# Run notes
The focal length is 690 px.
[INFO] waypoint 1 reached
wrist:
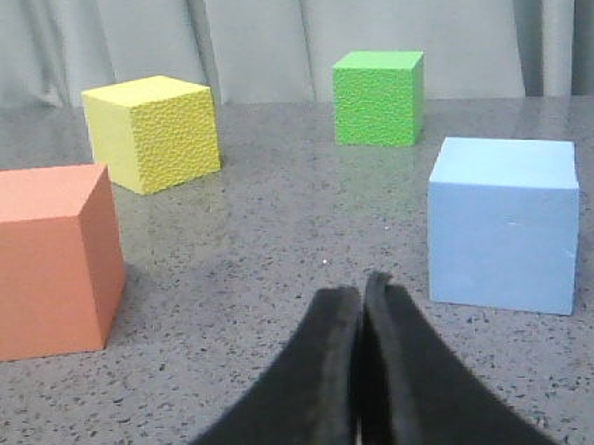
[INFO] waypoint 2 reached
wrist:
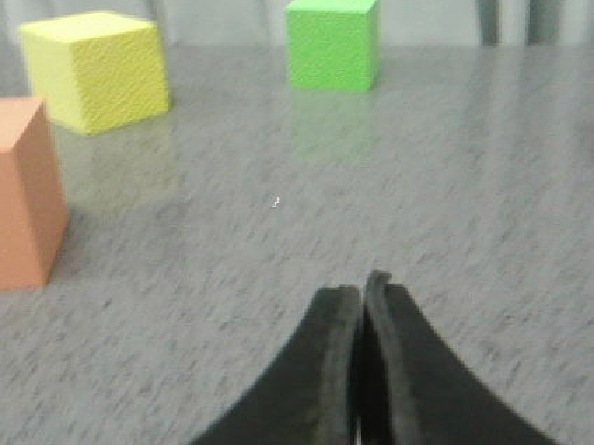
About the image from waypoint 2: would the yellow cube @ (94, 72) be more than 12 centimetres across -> no
